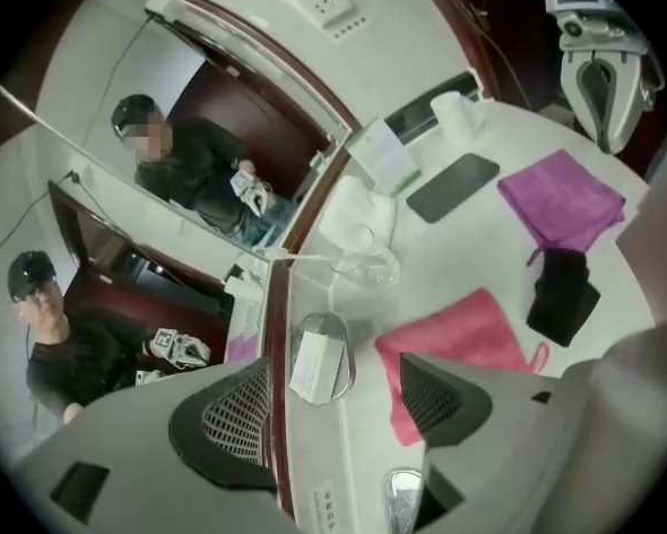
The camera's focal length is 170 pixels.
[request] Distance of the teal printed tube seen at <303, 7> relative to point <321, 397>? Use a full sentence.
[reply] I can't spot any teal printed tube.
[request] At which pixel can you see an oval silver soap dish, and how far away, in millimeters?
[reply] <343, 370>, 158 mm
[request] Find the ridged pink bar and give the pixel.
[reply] I don't see the ridged pink bar anywhere in the frame.
